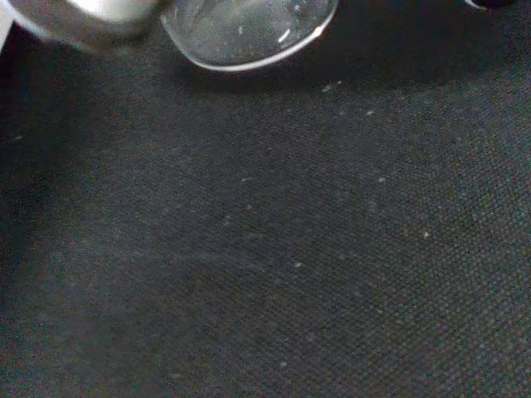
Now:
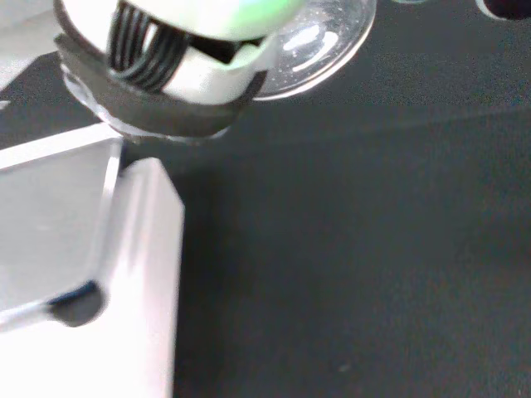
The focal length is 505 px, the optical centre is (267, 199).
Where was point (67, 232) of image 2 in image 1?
out of view
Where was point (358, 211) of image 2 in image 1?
out of view
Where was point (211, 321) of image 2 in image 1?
[68, 75]
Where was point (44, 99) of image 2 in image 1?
out of view
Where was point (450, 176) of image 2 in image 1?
out of view
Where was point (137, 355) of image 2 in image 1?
out of view
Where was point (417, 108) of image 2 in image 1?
out of view
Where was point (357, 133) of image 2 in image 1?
out of view
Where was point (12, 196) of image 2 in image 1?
out of view
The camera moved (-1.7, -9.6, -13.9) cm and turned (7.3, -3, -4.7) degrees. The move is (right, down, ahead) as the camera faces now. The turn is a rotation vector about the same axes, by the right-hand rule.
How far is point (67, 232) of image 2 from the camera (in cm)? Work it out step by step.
In image 1: out of view, so can't triangulate
Depth by eye ≈ 28.5 cm
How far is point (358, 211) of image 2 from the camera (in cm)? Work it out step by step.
In image 1: out of view, so can't triangulate
Depth by eye ≈ 34.6 cm
